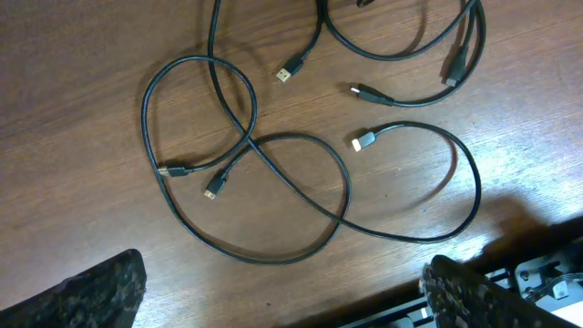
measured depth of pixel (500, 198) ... 0.358 m
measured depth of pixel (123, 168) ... 0.334 m
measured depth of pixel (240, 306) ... 0.356 m
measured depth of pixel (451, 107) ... 0.345 m
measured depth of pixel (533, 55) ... 0.343 m
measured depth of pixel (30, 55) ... 0.319 m
